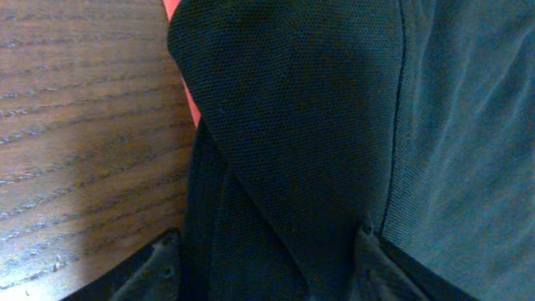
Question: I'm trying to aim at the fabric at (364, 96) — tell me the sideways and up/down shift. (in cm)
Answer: 3.3 to the right, 5.0 up

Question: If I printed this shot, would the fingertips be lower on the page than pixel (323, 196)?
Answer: yes

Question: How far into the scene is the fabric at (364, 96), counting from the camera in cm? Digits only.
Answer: 8.9

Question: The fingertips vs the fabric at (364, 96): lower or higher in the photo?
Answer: lower

